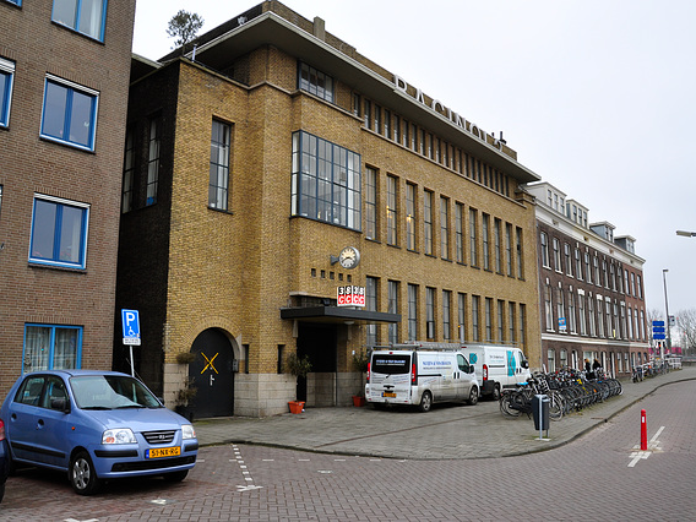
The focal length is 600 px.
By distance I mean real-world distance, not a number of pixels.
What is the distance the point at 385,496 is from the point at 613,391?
72.6 feet

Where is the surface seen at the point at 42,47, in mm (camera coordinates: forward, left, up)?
(15796, 8023, 5613)

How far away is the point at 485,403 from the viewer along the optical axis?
24757 mm

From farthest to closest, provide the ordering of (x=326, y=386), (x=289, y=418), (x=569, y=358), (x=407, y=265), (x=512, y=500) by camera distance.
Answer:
(x=569, y=358)
(x=407, y=265)
(x=326, y=386)
(x=289, y=418)
(x=512, y=500)

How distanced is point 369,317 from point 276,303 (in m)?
3.55

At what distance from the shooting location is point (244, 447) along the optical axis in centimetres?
1352

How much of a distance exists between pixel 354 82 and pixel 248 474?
1918 centimetres

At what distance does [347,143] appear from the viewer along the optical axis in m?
24.1

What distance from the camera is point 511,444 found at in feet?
43.9

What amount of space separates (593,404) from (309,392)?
10940 mm

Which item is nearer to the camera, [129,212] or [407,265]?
[129,212]

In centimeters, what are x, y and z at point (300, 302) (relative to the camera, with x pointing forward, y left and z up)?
(2135, 167, -145)

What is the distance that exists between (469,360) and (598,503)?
17.5 m

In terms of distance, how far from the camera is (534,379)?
69.4 ft

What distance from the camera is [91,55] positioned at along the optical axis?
16878 mm

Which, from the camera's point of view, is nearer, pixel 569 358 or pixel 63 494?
pixel 63 494

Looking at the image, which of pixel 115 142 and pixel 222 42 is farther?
pixel 222 42

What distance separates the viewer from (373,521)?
22.9 ft

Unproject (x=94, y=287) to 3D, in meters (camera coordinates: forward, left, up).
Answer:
(16.27, 6.84, -0.71)

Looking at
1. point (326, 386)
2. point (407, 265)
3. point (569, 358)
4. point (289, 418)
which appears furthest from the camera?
point (569, 358)

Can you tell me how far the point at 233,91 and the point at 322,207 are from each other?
17.1 ft

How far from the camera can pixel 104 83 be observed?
56.1 feet

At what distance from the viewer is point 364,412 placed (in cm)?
2110
